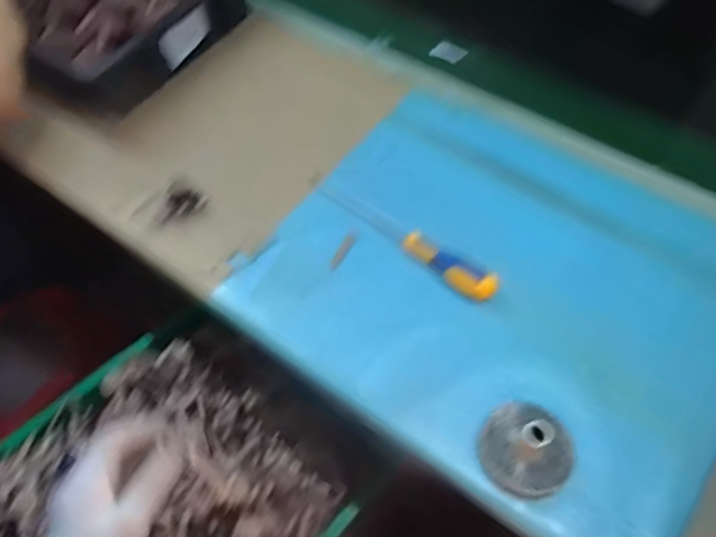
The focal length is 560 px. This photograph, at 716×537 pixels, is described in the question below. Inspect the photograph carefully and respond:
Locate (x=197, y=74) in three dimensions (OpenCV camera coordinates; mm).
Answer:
(-223, -270, 766)

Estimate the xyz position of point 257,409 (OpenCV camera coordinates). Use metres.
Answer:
(-0.124, 0.171, 0.688)

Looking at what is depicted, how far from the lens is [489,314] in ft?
1.95

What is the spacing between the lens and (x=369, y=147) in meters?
0.69

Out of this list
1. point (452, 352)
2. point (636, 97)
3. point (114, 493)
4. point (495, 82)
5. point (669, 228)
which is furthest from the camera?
point (636, 97)

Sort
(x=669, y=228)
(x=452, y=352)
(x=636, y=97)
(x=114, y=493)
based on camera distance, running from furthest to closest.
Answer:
1. (x=636, y=97)
2. (x=669, y=228)
3. (x=452, y=352)
4. (x=114, y=493)

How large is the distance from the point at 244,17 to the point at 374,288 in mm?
506

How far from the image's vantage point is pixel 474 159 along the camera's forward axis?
2.328 feet

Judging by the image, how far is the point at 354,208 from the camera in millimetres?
656

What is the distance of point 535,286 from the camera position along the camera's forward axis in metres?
0.62

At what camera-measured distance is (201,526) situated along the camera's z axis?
0.58 metres

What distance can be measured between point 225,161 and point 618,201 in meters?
0.48

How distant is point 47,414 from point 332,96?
0.54 m

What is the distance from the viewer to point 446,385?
1.846ft

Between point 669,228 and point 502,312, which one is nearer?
point 502,312

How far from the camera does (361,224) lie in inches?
25.22

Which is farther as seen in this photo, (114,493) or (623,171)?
(623,171)

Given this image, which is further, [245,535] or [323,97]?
[323,97]

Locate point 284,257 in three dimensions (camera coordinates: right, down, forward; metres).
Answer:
(-0.081, -0.013, 0.619)

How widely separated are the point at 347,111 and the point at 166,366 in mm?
389

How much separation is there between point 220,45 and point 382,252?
420 mm

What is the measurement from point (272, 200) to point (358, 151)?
0.12m

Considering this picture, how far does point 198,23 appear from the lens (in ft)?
2.48
